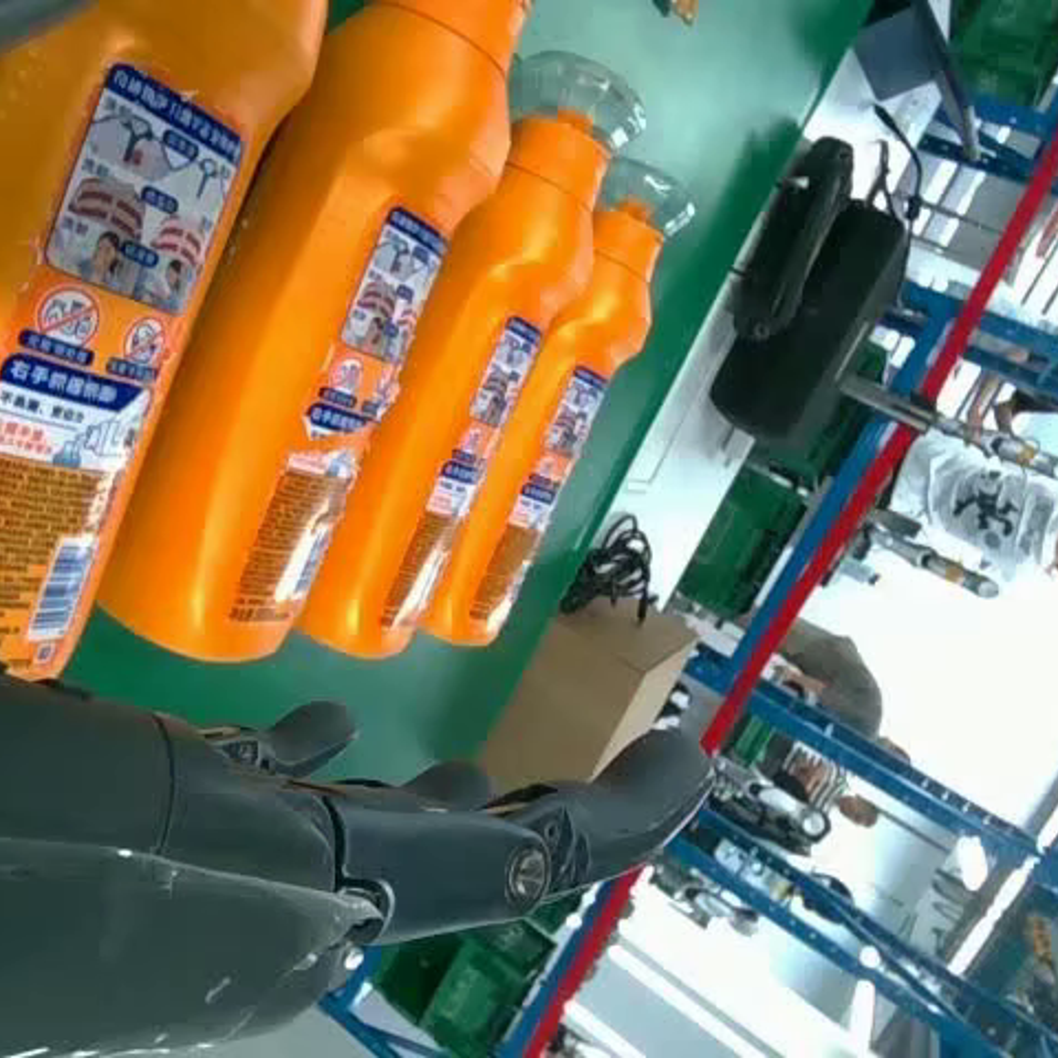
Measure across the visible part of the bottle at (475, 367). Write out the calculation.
Physical size ≈ 29.3 cm
Edge pixels: (363, 655), (595, 64)
Apparent size = √((595 - 363)² + (655 - 64)²) = 635 px
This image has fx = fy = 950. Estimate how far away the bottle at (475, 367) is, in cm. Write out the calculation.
Distance from the camera = focal length · physical size / apparent size = 950 · 29.3 / 635 = 43.8 cm
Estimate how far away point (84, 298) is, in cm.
23.4
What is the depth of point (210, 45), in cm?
23.0
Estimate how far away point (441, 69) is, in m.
0.32
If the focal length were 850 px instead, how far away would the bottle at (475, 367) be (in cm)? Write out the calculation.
Distance from the camera = focal length · physical size / apparent size = 850 · 29.3 / 635 = 39.2 cm
